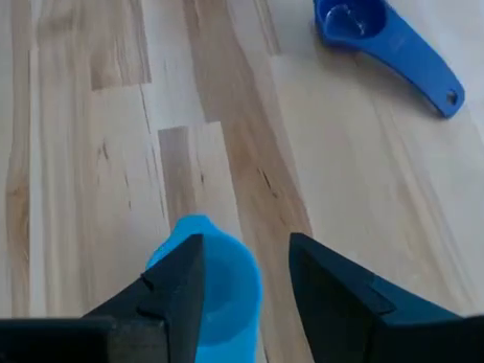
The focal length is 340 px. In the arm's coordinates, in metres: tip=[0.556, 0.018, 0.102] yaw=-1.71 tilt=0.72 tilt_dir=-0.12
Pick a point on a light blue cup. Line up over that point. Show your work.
Light blue cup: pixel (234, 289)
Going straight down, the gripper lands at: (238, 275)
Gap right in the picture ≈ -0.002 m
Gap up in the picture ≈ -0.006 m
Picture right, in the arm's axes = (cos(yaw), sin(yaw)) = (cos(-1.71), sin(-1.71)) = (-0.139, -0.990)
Picture up, in the arm's axes = (-sin(yaw), cos(yaw)) = (0.990, -0.139)
Move = gap right × picture right + gap up × picture up = -0.002 × (-0.139, -0.990) + (-0.006) × (0.990, -0.139) = (-0.006, 0.003) m
New position = tip + move = (0.556, 0.018) + (-0.006, 0.003) = (0.550, 0.021) m
Length of the move = √((-0.006)² + 0.003²) = 0.007 m
Lined up already (within 0.02 m)? 0.007 < 0.02, so yes
